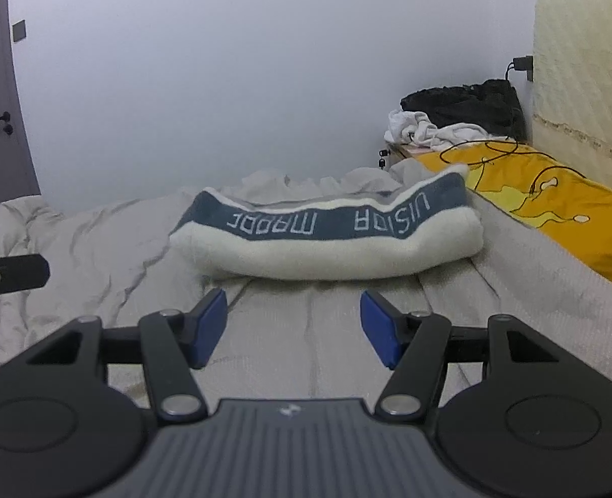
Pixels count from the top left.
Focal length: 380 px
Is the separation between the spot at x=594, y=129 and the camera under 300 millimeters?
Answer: No.
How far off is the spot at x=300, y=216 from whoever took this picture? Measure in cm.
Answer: 50.2
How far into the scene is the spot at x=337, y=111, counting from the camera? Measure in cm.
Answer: 119.5
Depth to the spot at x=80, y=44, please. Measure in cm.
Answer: 111.8
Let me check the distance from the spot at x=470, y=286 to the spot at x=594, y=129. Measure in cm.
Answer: 43.2
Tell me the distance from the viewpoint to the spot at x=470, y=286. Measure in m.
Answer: 0.426
